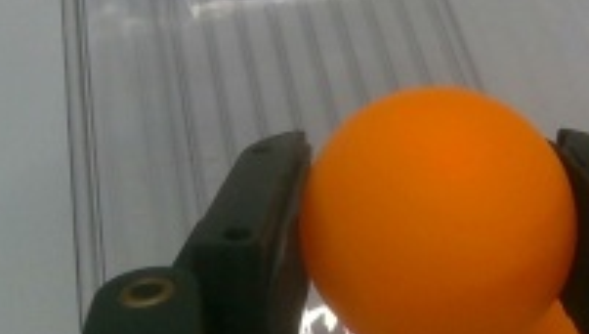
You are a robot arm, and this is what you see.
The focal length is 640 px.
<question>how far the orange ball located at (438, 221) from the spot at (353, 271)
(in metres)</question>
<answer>0.013 m</answer>
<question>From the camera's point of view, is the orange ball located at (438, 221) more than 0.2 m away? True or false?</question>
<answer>false</answer>
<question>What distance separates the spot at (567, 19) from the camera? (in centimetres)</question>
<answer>19.6 cm</answer>
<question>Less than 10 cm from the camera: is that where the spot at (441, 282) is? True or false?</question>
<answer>true</answer>
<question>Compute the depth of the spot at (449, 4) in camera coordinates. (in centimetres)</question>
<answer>20.1 cm</answer>
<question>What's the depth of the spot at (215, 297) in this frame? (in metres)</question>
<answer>0.075 m</answer>
